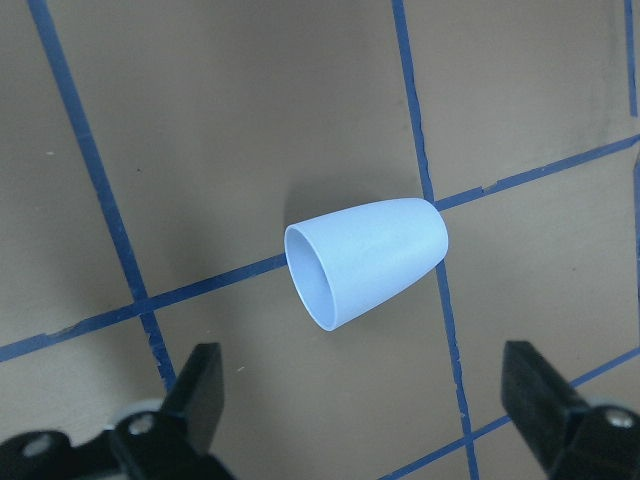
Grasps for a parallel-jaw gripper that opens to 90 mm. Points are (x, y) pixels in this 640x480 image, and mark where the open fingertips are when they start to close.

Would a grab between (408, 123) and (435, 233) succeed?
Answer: No

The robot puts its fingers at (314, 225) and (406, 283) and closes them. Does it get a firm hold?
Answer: No

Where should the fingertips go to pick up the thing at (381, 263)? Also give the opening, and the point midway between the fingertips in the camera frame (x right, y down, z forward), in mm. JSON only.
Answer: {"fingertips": [[361, 191], [384, 308]], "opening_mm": 89, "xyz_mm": [32, 9, 333]}

